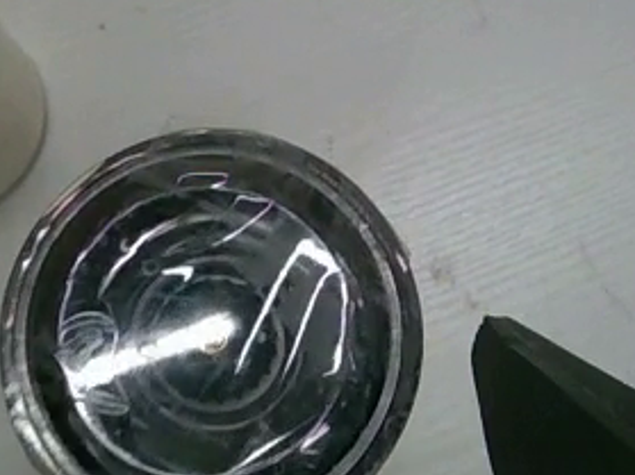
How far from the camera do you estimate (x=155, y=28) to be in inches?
11.13

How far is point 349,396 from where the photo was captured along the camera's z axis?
12.9 cm

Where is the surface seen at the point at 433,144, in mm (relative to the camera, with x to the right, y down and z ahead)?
(35, -29, 277)

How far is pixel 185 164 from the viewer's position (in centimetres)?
13.6

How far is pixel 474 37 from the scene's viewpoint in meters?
0.285

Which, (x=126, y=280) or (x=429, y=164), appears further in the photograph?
(x=429, y=164)

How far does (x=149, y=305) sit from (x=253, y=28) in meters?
0.171

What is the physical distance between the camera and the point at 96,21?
283 millimetres

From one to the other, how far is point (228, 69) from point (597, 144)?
115mm

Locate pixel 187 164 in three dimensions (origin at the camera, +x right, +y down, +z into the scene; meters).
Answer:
(-0.020, -0.011, 0.136)

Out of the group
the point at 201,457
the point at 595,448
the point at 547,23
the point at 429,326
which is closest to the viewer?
the point at 595,448

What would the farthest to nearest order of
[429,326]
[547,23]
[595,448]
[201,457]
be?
1. [547,23]
2. [429,326]
3. [201,457]
4. [595,448]

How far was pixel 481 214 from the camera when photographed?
0.895 feet

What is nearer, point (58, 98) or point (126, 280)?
point (126, 280)

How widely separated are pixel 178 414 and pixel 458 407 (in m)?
0.147

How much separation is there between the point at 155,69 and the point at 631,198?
151 mm

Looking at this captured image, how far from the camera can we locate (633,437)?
95mm

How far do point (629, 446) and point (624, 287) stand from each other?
0.611 feet

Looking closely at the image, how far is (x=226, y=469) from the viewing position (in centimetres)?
12.7

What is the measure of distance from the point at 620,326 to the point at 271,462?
16.8cm

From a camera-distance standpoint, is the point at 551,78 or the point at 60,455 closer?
the point at 60,455

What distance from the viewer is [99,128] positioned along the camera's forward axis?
275mm

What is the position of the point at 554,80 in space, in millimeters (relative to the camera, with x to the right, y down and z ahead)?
(73, -49, 283)
